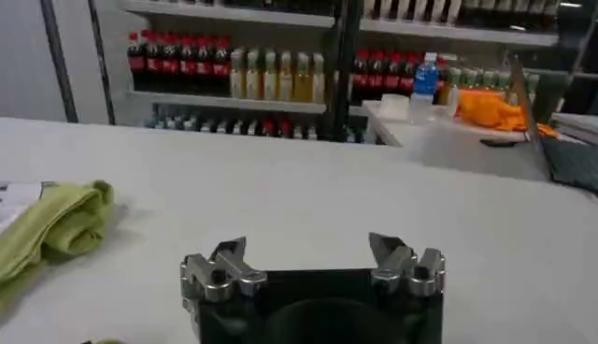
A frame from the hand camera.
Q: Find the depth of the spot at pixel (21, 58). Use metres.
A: Maybe 1.85 m.
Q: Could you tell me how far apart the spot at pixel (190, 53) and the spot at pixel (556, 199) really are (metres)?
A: Roughly 1.34 m.
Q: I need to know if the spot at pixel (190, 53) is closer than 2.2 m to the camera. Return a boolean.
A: true
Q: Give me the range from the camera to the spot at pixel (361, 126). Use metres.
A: Roughly 1.53 m from the viewpoint.
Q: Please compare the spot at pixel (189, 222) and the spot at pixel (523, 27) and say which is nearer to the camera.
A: The spot at pixel (189, 222).
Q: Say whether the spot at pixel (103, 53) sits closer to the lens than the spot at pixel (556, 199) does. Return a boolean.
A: false
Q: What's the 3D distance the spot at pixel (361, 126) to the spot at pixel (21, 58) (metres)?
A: roughly 2.06 m
